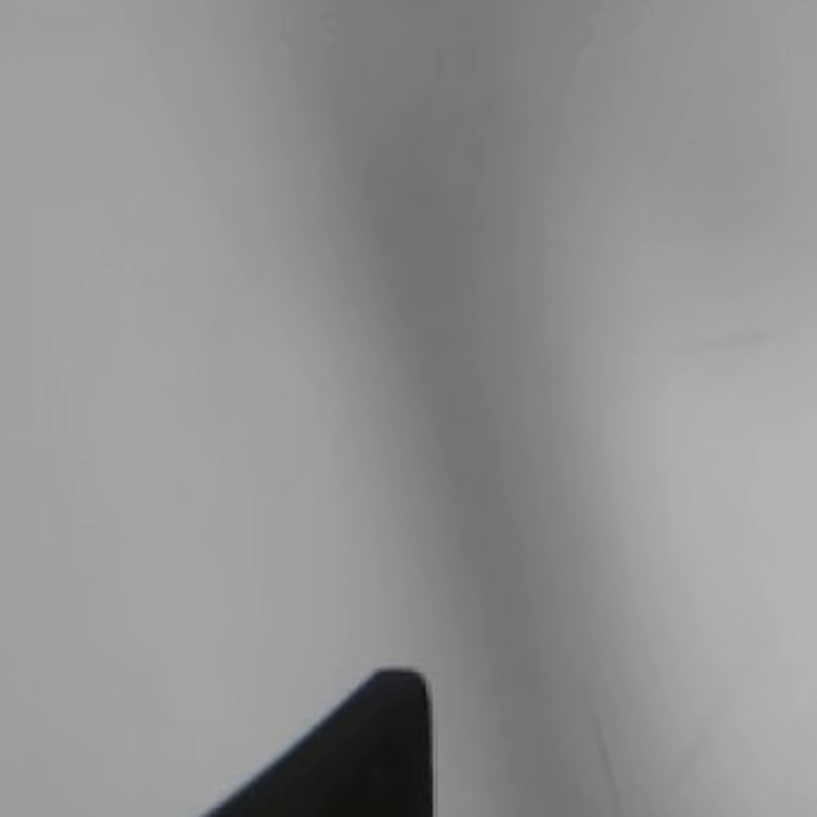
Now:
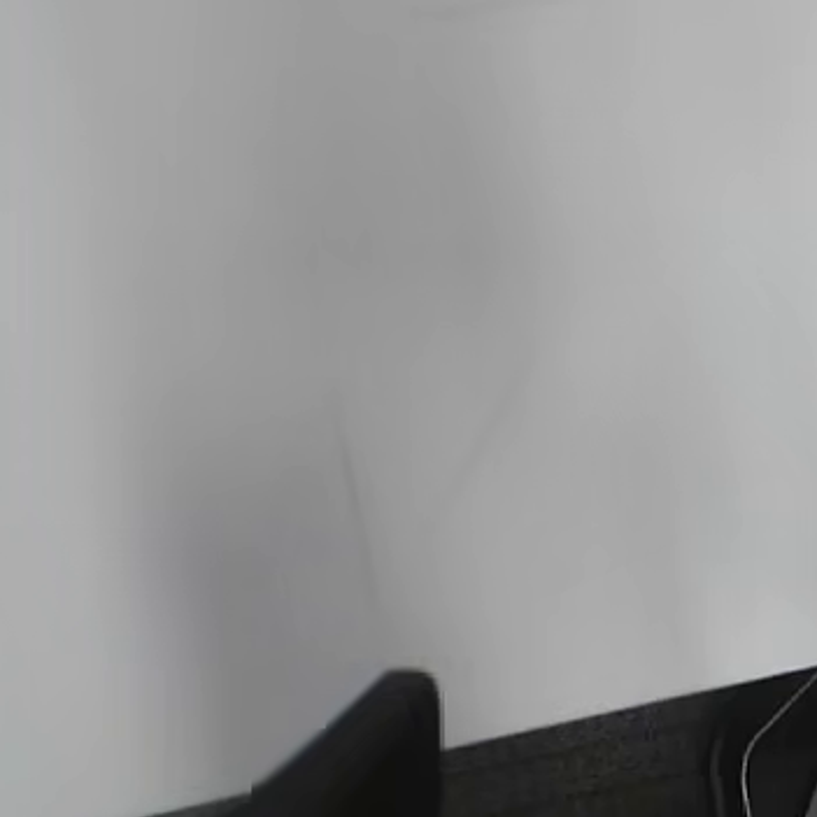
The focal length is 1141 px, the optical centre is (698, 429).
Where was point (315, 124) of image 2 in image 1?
[559, 465]
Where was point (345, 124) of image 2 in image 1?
[584, 465]
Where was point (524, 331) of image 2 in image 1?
[743, 640]
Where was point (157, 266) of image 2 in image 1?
[436, 588]
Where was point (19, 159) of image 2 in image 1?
[317, 500]
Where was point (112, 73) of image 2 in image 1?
[387, 425]
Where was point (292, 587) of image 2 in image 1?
out of view
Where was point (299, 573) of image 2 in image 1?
out of view
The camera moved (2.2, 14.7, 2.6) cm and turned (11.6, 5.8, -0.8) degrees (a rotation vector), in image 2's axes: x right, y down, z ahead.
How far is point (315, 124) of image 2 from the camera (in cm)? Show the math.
In image 1: (559, 465)
Lens distortion: small
Corrected for the turn = (559, 465) rotated by (-11.6, -5.8, 0.8) degrees = (432, 701)
Disparity in y = 701 - 124 = 577 px
Pixels from centre = 701 - 429 = 272 px
Depth = (focal length · move down - pixels from centre · move ahead) / disparity = (1141 · 14.7 - 272 · 2.6) / 577 = (16772.7 - 707.2) / 577 = 16065.5 / 577 = 27.8 cm
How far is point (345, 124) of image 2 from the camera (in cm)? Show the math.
In image 1: (584, 465)
Lens distortion: small
Corrected for the turn = (584, 465) rotated by (-11.6, -5.8, 0.8) degrees = (458, 701)
Disparity in y = 701 - 124 = 577 px
Pixels from centre = 701 - 429 = 272 px
Depth = (focal length · move down - pixels from centre · move ahead) / disparity = (1141 · 14.7 - 272 · 2.6) / 577 = (16772.7 - 707.2) / 577 = 16065.5 / 577 = 27.8 cm
